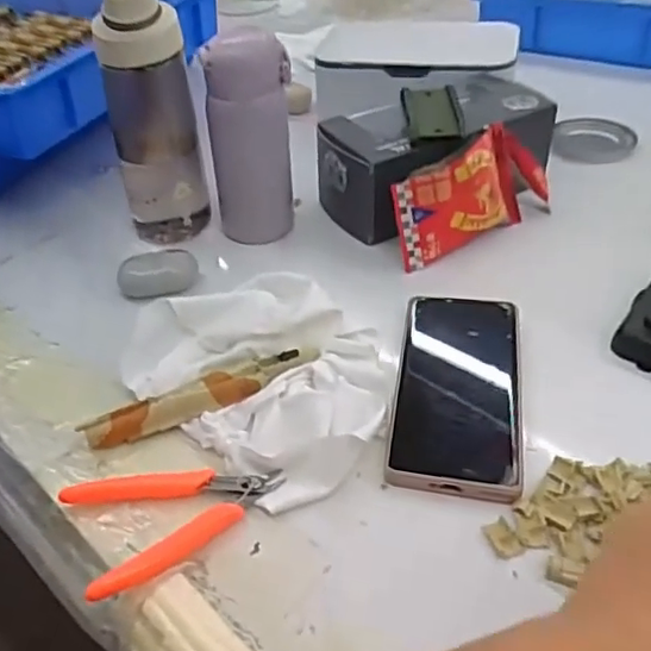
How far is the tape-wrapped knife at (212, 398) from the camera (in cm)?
45.6
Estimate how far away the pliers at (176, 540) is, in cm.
40.0
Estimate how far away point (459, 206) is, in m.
0.542
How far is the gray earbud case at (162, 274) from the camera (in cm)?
56.5
